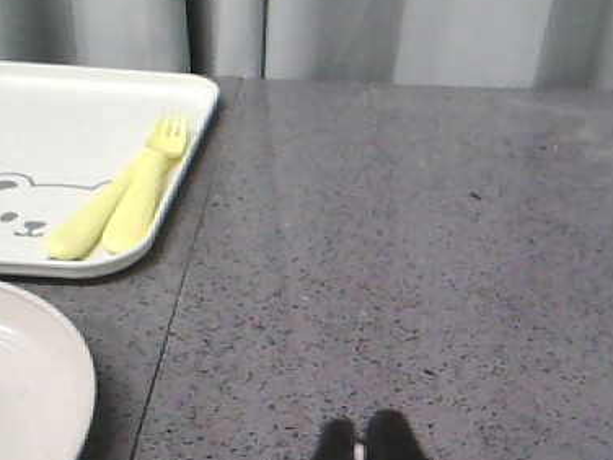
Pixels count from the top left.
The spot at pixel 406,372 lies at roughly 15 inches from the camera.
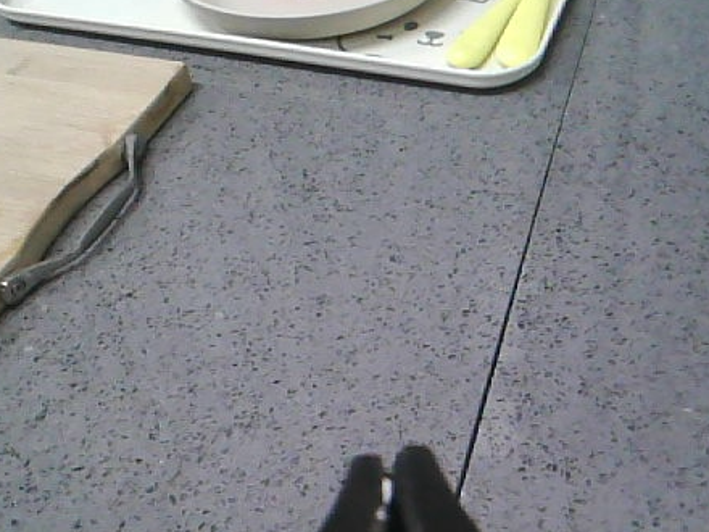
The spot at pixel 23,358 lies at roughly 13 inches from the camera.
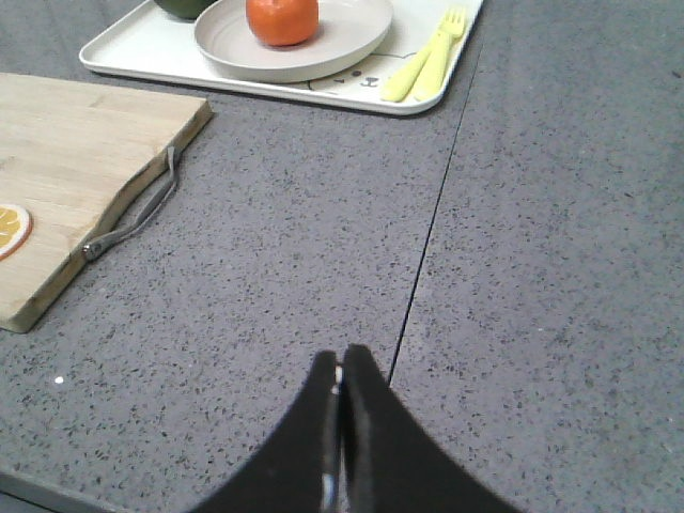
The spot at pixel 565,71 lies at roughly 19 inches from the camera.
